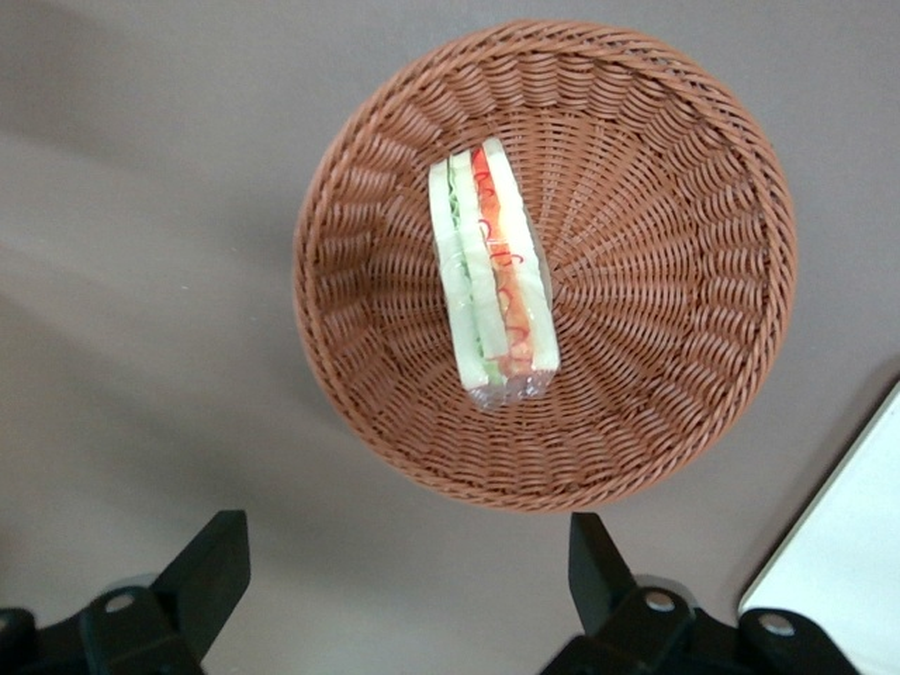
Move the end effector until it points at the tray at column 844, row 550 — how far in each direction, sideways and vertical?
Right: 0.318 meters / down: 0.149 meters.
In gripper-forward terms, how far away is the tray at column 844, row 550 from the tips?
0.236 meters.
